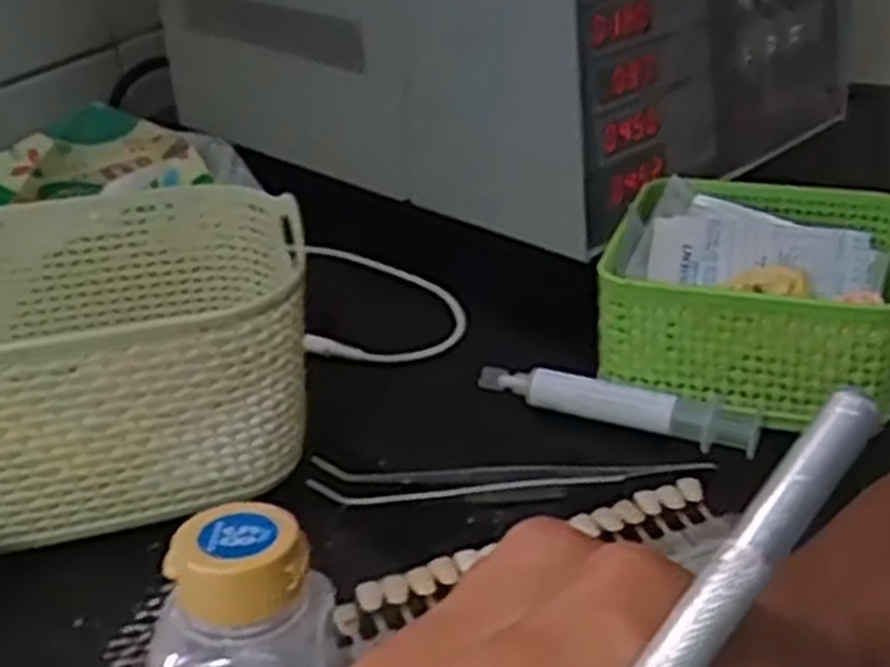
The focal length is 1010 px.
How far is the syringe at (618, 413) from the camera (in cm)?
44.5
